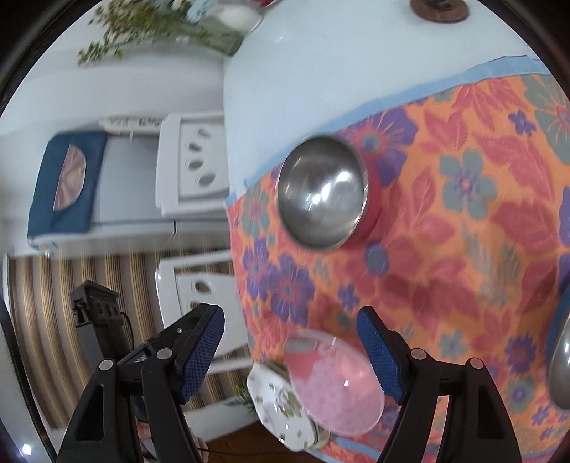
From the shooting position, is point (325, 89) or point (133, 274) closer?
point (325, 89)

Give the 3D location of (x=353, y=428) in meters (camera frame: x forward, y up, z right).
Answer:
(0.179, -0.199, 0.076)

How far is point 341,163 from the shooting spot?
0.201 metres

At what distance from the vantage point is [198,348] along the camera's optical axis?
0.261ft

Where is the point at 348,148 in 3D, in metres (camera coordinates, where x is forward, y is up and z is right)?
(0.173, 0.091, 0.055)

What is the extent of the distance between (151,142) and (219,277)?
836mm

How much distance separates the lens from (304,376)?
0.257 m

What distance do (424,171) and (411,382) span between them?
0.624ft

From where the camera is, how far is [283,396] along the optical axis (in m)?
0.345

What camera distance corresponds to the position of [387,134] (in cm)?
19.6

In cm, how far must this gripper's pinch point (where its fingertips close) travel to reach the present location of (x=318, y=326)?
18.4

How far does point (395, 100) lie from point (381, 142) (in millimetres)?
59

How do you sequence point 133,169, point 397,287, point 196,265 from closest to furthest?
point 397,287
point 196,265
point 133,169

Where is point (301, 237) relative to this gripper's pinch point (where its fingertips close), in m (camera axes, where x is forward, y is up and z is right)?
(0.103, 0.052, 0.015)

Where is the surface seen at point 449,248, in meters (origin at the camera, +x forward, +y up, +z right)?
(0.161, 0.003, 0.149)

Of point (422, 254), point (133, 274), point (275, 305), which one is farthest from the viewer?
point (133, 274)

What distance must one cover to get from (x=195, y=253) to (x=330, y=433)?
1549mm

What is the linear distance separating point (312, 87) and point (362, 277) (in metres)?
0.299

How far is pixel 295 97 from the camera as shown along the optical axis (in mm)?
307

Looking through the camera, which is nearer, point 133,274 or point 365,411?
point 365,411

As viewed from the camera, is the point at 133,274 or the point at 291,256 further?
the point at 133,274

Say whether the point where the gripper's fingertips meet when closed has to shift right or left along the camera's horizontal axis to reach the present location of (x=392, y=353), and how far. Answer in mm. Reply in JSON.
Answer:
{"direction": "right", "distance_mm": 40}

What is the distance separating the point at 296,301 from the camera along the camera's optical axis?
32.5 centimetres

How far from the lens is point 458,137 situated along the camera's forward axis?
5.32 inches

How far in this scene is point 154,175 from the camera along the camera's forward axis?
87.6 centimetres

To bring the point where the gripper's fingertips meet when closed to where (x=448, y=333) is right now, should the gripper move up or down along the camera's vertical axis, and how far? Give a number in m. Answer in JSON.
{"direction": "down", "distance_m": 0.043}

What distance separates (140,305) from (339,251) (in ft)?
4.934
